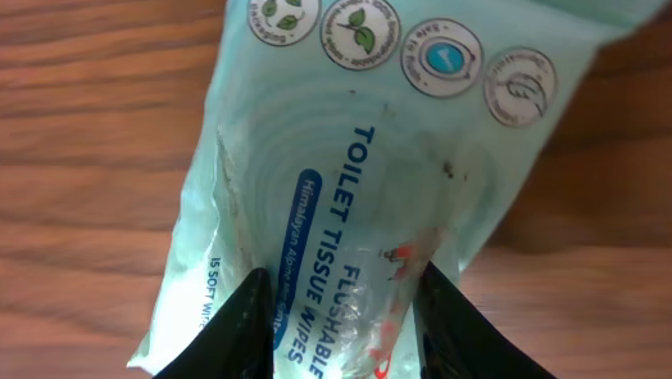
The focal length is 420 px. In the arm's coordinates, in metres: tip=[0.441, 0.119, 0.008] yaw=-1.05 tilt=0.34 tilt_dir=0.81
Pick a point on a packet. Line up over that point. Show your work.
Packet: at (416, 32)
Spot straight below the gripper: (332, 301)
Gap right in the picture ≈ 0.018 m
Gap up in the picture ≈ 0.061 m
Picture right, in the arm's axes = (cos(yaw), sin(yaw)) = (cos(-1.05), sin(-1.05)) = (0.498, -0.867)
Picture up, in the arm's axes = (-sin(yaw), cos(yaw)) = (0.867, 0.498)
Move = gap right * picture right + gap up * picture up = 0.018 * (0.498, -0.867) + 0.061 * (0.867, 0.498) = (0.062, 0.015) m
Goal = tip + move = (0.441, 0.119) + (0.062, 0.015) = (0.503, 0.134) m
Length of the move = sqrt(0.062^2 + 0.015^2) = 0.064 m
Lined up before moving (within 0.02 m)? 0.064 >= 0.02, so no
